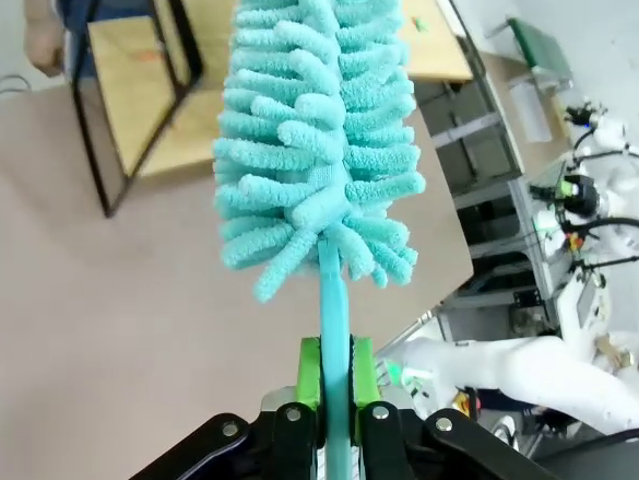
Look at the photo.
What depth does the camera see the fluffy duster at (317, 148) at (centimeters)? approximately 11.9 centimeters
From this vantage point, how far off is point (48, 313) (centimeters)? approximately 42.0 centimeters
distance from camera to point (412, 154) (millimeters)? approximately 139 millimeters
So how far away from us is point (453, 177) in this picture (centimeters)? approximately 282.8 centimeters
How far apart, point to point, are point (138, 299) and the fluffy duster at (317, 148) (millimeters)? approximately 466 millimeters
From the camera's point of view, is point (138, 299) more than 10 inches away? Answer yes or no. yes
